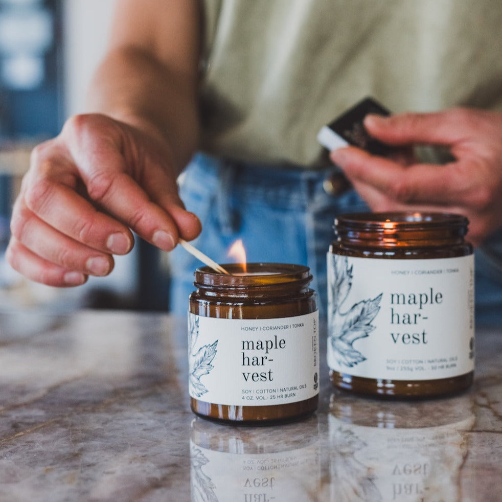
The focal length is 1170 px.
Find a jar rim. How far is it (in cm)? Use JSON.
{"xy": [401, 220], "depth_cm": 60.7}
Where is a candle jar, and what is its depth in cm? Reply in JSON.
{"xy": [400, 304], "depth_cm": 57.9}
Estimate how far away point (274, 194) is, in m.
0.808
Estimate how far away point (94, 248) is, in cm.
61.3
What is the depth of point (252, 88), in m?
0.804
